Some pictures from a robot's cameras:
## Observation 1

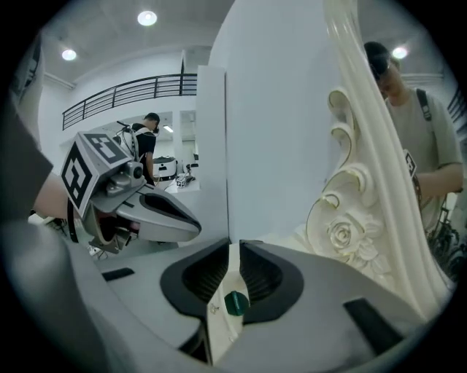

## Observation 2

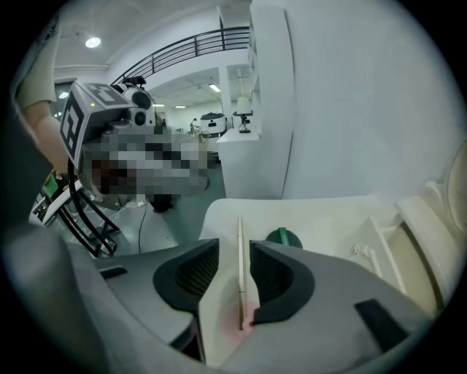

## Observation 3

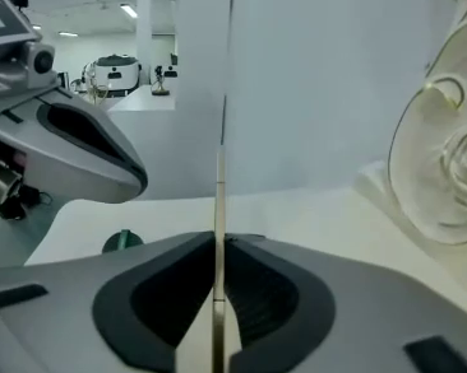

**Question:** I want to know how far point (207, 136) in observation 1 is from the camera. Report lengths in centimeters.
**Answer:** 86.8 cm

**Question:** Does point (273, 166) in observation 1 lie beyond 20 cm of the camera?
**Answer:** yes

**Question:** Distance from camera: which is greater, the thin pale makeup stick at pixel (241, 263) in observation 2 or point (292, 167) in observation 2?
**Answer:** point (292, 167) in observation 2

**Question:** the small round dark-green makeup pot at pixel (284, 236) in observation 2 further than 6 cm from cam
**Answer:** yes

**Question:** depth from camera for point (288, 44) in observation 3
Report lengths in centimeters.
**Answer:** 33.8 cm

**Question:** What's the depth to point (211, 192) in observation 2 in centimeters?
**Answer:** 161.9 cm

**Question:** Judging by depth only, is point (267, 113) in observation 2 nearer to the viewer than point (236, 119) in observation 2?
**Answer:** yes

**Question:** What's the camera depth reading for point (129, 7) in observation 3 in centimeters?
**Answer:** 238.4 cm

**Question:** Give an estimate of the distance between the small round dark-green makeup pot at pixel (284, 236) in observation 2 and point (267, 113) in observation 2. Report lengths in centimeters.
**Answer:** 81.2 cm

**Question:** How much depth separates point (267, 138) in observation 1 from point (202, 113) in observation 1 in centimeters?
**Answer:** 42.1 cm

